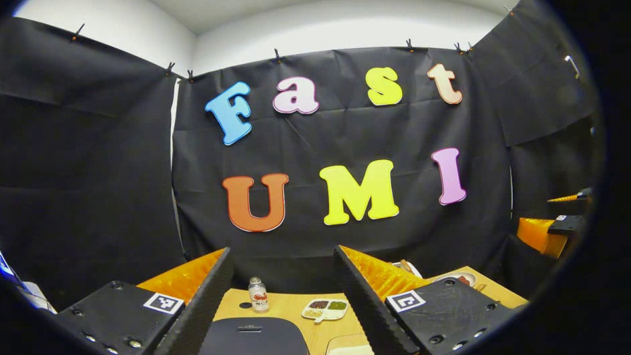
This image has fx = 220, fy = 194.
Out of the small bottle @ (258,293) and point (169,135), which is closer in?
It looks like the small bottle @ (258,293) is nearer.
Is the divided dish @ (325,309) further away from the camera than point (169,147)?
no
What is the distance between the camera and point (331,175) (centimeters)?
About 89.0 cm from the camera.
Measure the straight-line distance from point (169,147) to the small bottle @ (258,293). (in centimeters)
About 89.0 cm apart.
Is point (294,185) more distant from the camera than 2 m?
no
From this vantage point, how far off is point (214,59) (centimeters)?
136.2 cm from the camera.
